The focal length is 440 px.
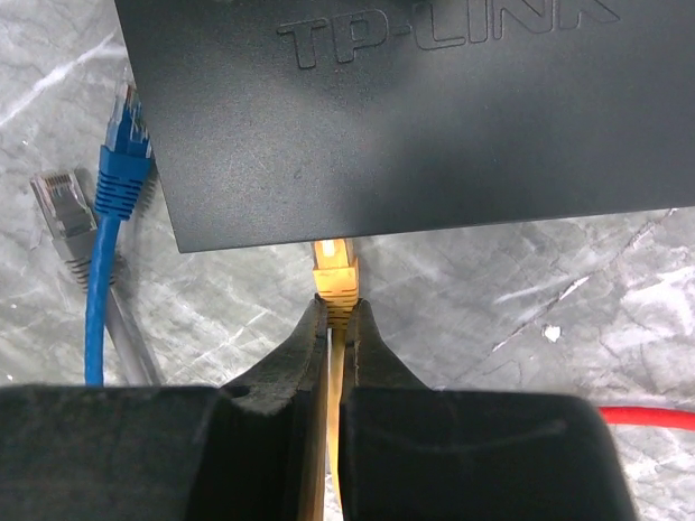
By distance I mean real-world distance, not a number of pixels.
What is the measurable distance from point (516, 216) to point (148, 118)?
0.327 ft

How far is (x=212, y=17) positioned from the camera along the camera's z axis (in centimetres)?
10.6

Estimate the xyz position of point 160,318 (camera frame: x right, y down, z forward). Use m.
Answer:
(-0.071, 0.022, 0.168)

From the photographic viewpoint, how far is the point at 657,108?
100 millimetres

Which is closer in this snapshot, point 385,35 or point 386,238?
point 385,35

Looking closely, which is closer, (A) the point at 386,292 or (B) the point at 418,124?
(B) the point at 418,124

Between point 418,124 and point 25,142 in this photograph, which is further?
point 25,142

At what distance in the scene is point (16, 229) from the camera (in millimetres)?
164

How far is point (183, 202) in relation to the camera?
0.405ft

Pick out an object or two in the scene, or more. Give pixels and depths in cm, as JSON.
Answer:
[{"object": "yellow plug", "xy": [334, 273], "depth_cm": 13.8}]

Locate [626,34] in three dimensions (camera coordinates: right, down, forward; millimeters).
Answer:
(62, -51, 96)

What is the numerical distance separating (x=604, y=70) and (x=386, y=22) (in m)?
0.051

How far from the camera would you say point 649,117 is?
0.330 ft

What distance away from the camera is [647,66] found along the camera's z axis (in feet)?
0.319

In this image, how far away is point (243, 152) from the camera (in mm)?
116

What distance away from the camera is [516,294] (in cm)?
14.5

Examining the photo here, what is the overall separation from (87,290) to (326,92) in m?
0.106

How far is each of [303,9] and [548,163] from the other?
0.070m
